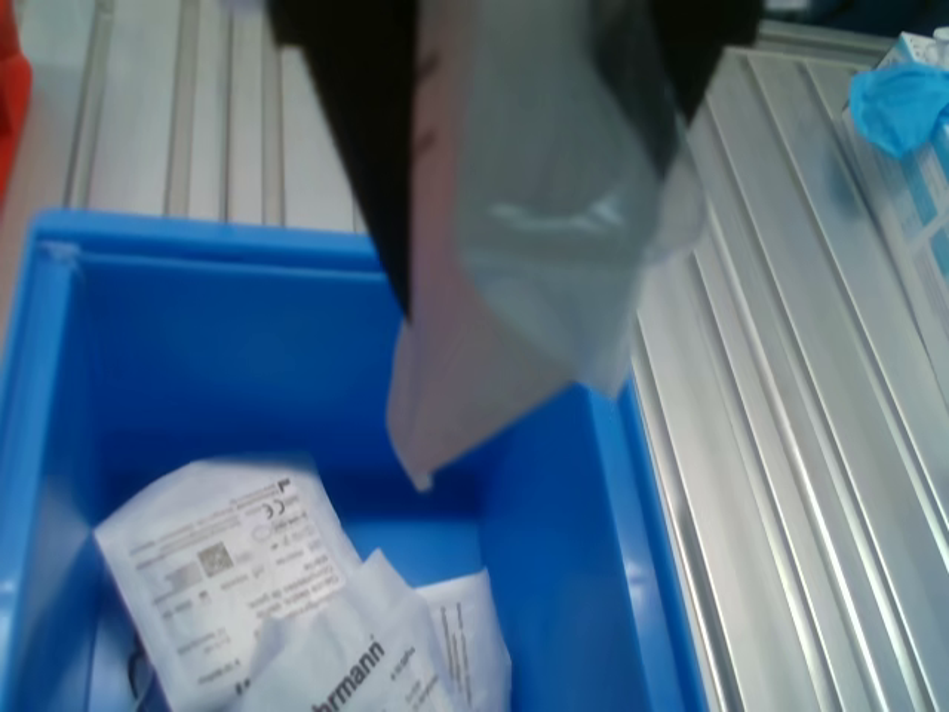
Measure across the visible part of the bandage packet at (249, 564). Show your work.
Physical size ~ 6.5 cm
Edges: (134, 621), (337, 521)
Size in the image = sqrt((337 - 134)**2 + (621 - 521)**2) = 226 px
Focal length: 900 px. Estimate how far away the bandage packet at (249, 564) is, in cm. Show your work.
Depth = focal length * physical size / size in the image = 900 * 6.5 / 226 = 25.9 cm
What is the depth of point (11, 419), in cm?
19.8
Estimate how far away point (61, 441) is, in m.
0.217
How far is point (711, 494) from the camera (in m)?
0.375
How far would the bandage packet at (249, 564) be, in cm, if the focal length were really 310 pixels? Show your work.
Depth = focal length * physical size / size in the image = 310 * 6.5 / 226 = 8.9 cm
